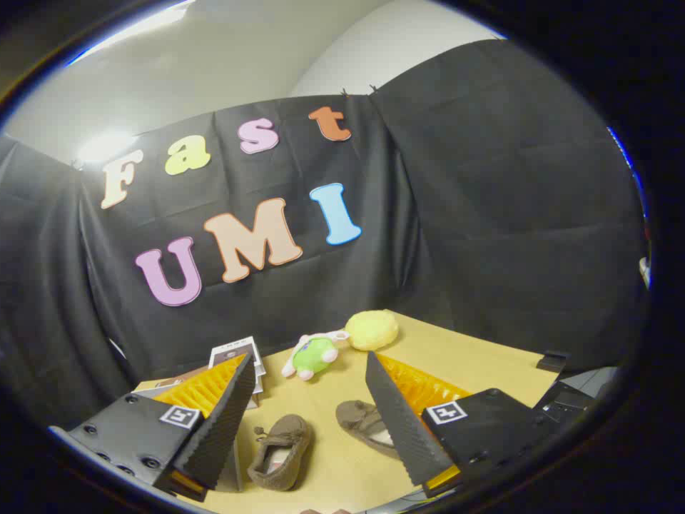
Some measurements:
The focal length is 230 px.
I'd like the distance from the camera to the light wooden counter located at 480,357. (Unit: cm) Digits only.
45.1
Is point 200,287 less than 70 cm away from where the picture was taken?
no
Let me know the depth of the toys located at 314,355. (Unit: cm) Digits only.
58.6
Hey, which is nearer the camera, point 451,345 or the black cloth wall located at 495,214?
point 451,345
